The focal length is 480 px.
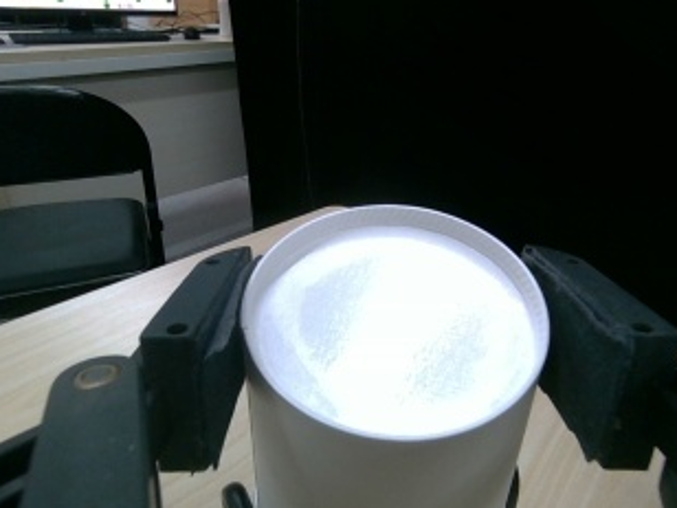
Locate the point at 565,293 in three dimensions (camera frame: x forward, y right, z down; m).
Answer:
(0.085, 0.041, 0.007)

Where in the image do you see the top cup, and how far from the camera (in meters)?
(392, 341), 0.084 meters

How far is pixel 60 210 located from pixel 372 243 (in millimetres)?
1205

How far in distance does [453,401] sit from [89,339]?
386 millimetres

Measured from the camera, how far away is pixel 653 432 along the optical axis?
0.232 ft

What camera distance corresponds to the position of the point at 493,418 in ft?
0.23

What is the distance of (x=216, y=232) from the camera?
1558 millimetres

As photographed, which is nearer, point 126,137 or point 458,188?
point 126,137

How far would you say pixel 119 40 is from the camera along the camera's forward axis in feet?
4.70

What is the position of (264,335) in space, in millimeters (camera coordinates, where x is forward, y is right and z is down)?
(84, -13, 14)

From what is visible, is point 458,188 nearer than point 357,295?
No

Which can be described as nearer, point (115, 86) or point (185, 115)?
point (115, 86)

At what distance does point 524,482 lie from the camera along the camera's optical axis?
0.943 ft

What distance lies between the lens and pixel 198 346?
6.9cm

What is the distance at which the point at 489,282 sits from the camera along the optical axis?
0.304ft

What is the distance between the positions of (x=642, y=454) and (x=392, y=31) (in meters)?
1.30

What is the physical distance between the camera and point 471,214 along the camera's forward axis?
119.3 centimetres

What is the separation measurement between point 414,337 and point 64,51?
151.0cm
